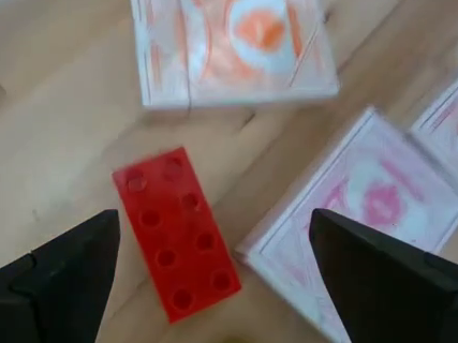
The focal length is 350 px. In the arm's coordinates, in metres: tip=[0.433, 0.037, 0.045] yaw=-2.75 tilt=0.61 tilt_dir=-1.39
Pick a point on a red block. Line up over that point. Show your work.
Red block: pixel (177, 230)
Where the gripper would land: (203, 230)
Offset right in the picture ~ -0.010 m
Offset up in the picture ~ -0.001 m
Picture right, in the arm's axes = (cos(yaw), sin(yaw)) = (cos(-2.75), sin(-2.75)) = (-0.924, -0.382)
Picture up, in the arm's axes = (-sin(yaw), cos(yaw)) = (0.382, -0.924)
Move = offset right * picture right + offset up * picture up = -0.010 * (-0.924, -0.382) + (-0.001) * (0.382, -0.924) = (0.009, 0.005) m
New position = tip + move = (0.433, 0.037) + (0.009, 0.005) = (0.442, 0.042) m
Length of the move = sqrt(0.009**2 + 0.005**2) = 0.010 m
Lined up before the move (within 0.02 m)? 0.010 < 0.02, so yes
